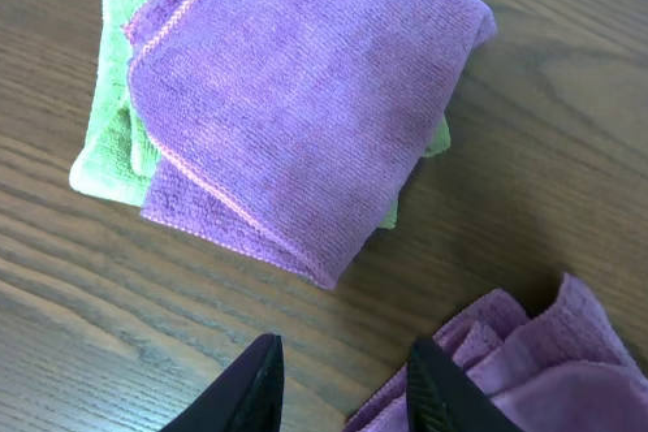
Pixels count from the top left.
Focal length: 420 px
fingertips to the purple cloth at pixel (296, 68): 12.2 cm.
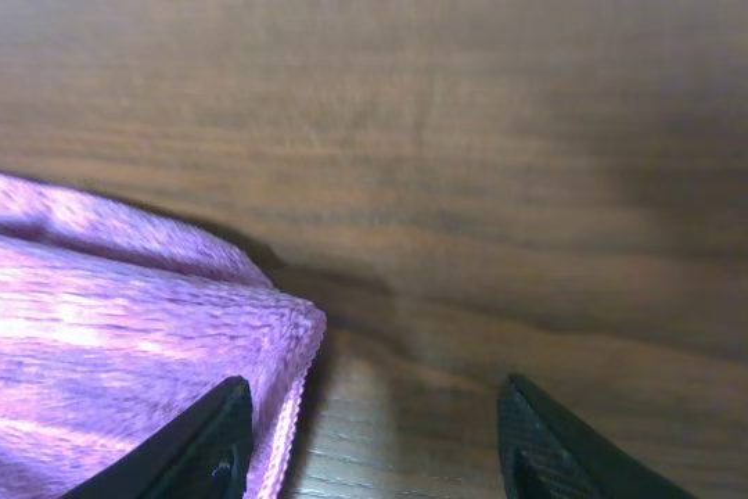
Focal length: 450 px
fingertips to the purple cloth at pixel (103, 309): 10.5 cm.
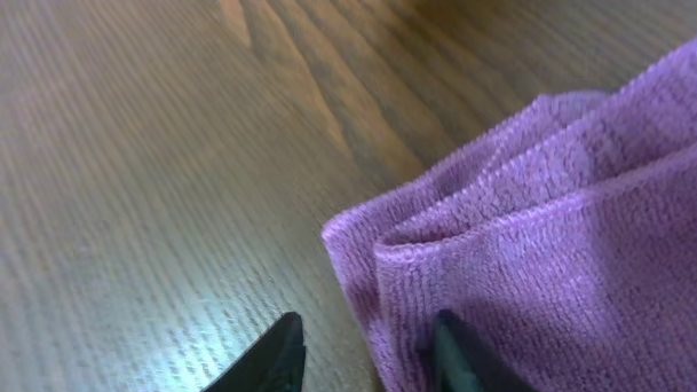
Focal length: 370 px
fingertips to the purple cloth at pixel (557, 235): 6.2 cm.
